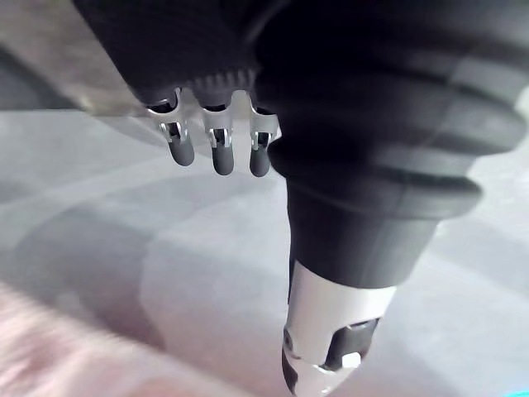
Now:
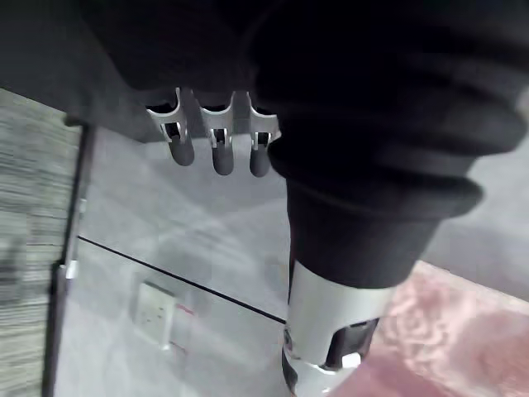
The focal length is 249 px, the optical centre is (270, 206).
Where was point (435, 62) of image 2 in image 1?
on the gripper
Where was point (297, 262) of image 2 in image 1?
on the gripper
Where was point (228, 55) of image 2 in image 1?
on the gripper
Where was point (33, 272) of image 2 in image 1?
out of view
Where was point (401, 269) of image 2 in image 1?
on the gripper
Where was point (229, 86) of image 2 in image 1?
on the gripper
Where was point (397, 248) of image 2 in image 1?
on the gripper
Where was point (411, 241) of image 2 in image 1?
on the gripper
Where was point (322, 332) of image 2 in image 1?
on the gripper
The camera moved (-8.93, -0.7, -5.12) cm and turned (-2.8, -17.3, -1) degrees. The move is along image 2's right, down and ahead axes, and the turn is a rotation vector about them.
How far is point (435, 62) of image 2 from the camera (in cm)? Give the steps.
Same point in image 1: it moves with the camera, so can't triangulate
Depth by eye ≈ 3.8 cm
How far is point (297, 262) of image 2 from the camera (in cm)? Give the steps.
Same point in image 1: it moves with the camera, so can't triangulate
Depth by eye ≈ 6.7 cm
